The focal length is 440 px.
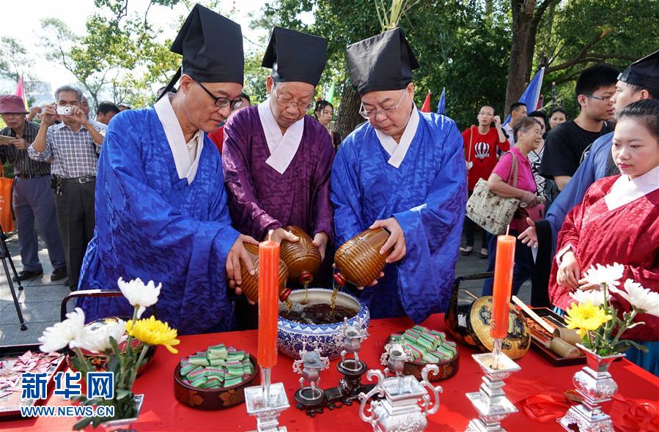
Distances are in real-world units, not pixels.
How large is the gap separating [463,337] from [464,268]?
15.1 feet

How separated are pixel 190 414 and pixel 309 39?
1.94m

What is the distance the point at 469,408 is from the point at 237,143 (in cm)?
179

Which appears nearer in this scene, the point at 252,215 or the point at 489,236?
the point at 252,215

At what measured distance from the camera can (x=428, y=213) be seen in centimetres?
216

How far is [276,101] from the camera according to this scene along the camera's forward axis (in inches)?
95.3

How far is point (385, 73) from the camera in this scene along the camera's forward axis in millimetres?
2244

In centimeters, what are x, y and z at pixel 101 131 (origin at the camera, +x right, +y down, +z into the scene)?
(-246, -91, 479)

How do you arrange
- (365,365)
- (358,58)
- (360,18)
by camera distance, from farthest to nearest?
(360,18), (358,58), (365,365)

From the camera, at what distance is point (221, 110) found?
207 cm

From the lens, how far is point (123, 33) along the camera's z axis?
610 inches

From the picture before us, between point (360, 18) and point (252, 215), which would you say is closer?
point (252, 215)

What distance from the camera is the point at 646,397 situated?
149 centimetres

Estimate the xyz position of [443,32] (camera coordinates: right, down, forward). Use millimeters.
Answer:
(1846, -2983, 7203)

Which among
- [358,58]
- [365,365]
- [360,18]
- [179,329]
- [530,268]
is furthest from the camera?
[360,18]

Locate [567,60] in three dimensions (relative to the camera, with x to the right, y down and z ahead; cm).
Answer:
(831, -545, 1552)

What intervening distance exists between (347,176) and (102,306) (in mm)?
1374

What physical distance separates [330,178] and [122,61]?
60.8 ft

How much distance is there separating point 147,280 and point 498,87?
42.2 ft

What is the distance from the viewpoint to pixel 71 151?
4.51 m

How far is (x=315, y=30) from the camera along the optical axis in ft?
26.6

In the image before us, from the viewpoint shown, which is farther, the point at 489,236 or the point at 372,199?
the point at 489,236

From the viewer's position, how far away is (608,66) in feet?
10.3
